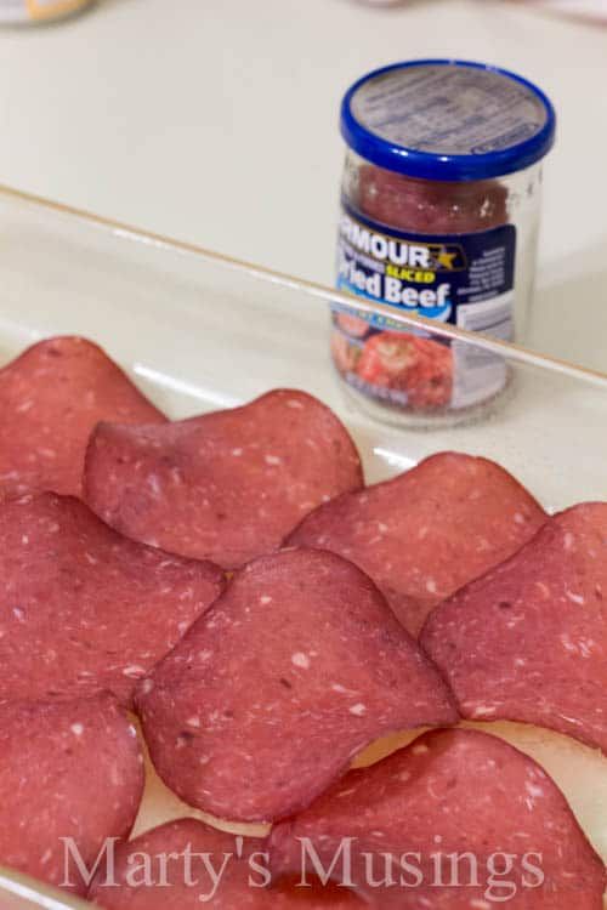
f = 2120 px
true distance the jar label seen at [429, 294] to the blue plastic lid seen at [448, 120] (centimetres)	5.3
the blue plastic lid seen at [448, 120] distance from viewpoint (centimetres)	65.1
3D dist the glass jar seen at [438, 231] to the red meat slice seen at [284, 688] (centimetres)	15.2
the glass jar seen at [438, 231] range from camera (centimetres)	64.1
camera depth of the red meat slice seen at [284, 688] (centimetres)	57.9
